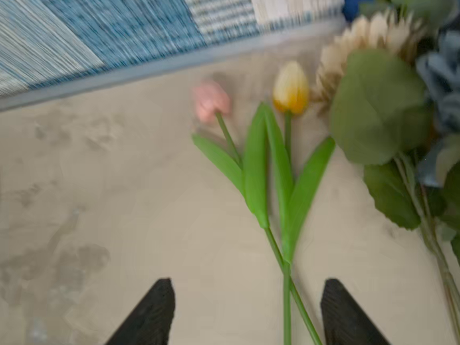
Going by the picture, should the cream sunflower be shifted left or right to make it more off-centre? Right
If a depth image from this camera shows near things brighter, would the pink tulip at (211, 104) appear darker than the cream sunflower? Yes
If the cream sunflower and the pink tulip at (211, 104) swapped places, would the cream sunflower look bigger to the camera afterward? No
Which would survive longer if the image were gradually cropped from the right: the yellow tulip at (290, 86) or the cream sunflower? The yellow tulip
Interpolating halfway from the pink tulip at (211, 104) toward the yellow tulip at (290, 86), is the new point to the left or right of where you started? Right
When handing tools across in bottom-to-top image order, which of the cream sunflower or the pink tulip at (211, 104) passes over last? The cream sunflower
